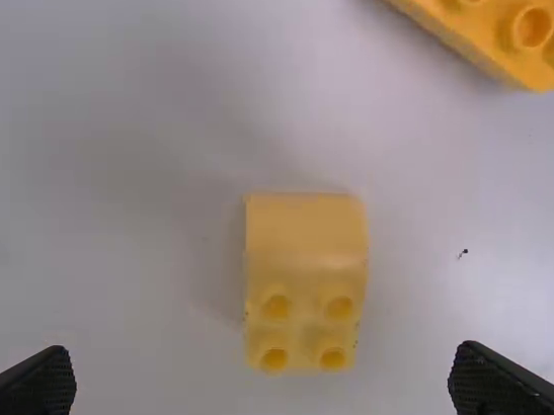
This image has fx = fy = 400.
Distance of the studded yellow block @ (306, 238) from the gripper fingertips?
3.2cm.
